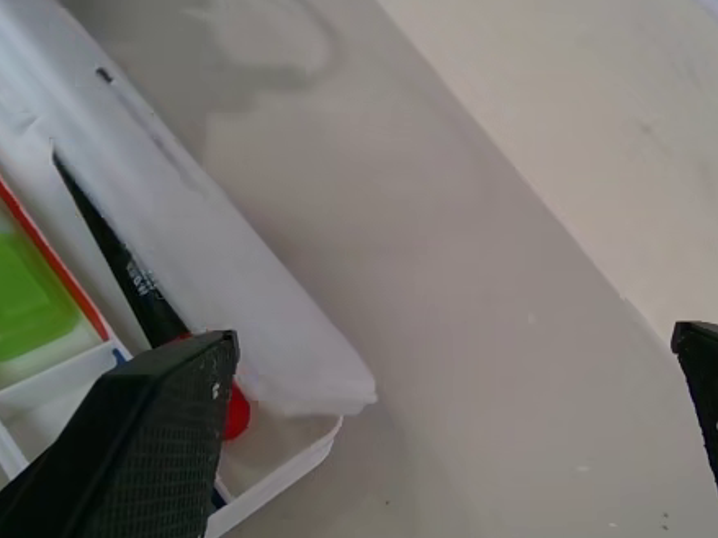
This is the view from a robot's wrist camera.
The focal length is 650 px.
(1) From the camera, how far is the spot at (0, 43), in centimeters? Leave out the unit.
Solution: 22.9
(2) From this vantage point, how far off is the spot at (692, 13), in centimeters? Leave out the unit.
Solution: 51.2
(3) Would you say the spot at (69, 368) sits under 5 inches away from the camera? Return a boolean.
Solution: false
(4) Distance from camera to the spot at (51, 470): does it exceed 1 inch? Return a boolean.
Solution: true
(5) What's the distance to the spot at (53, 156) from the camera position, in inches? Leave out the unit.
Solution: 9.1
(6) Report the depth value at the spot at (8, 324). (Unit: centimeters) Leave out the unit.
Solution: 18.5
